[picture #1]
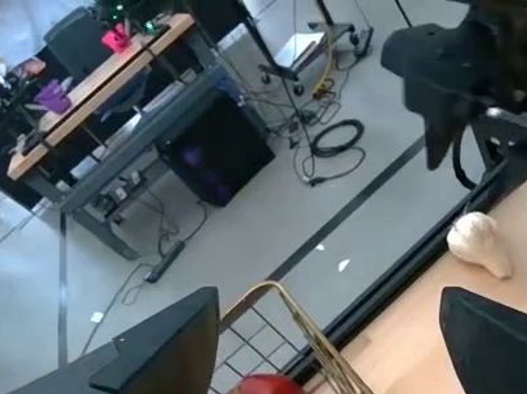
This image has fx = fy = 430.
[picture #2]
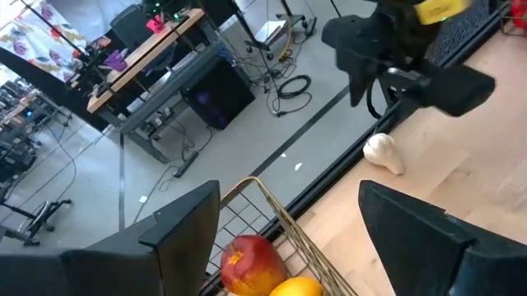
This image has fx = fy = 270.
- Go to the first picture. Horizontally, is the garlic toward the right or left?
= right
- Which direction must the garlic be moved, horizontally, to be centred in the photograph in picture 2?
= left
